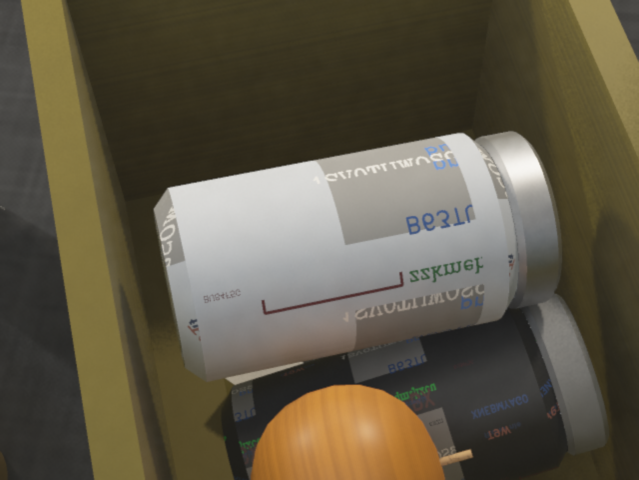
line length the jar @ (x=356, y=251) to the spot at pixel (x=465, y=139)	5.8 centimetres
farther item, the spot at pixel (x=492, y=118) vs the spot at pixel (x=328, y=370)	the spot at pixel (x=492, y=118)
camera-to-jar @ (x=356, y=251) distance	38.9 centimetres
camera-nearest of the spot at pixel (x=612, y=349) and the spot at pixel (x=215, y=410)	the spot at pixel (x=612, y=349)
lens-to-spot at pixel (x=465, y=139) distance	41.4 centimetres
